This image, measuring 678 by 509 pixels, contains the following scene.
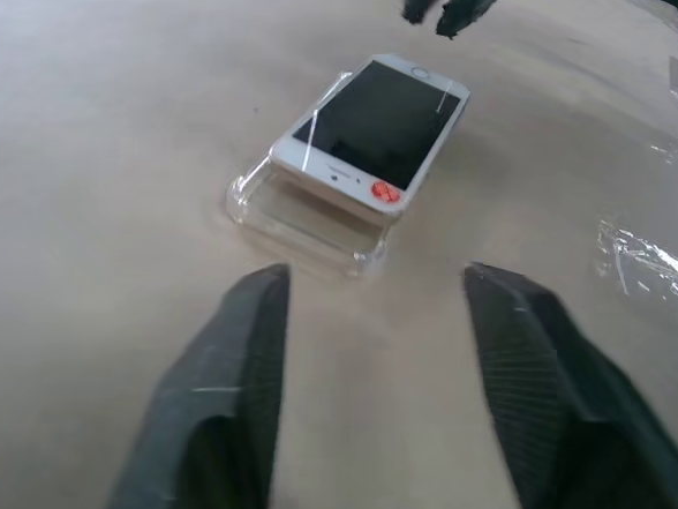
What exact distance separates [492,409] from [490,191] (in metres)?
0.14

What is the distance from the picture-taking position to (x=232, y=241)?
0.501ft

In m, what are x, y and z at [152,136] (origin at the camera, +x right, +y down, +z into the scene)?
(-0.072, -0.045, 0.174)

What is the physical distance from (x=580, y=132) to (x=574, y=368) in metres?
0.26

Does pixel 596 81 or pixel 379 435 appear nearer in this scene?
pixel 379 435

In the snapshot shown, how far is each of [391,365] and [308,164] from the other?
79 millimetres

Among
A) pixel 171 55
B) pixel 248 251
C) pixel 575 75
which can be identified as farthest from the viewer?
pixel 575 75

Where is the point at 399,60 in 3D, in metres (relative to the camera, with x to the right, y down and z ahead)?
(0.032, -0.103, 0.243)

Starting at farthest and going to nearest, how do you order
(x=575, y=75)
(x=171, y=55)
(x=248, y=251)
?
1. (x=575, y=75)
2. (x=171, y=55)
3. (x=248, y=251)

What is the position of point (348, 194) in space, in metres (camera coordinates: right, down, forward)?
(0.003, -0.021, 0.162)

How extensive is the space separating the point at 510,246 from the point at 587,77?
23.9cm

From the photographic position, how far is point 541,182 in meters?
0.22

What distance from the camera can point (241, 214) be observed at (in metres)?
0.16

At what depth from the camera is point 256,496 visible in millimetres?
67

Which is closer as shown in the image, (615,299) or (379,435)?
(379,435)

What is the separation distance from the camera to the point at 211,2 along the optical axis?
9.96 inches

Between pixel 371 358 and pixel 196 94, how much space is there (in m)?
0.14

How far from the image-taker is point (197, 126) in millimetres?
185

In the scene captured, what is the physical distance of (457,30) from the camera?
182 millimetres

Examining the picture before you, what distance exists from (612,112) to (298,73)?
226mm

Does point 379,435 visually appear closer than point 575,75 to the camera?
Yes

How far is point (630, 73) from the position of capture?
374 mm

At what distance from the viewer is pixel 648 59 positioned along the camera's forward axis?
16.16 inches
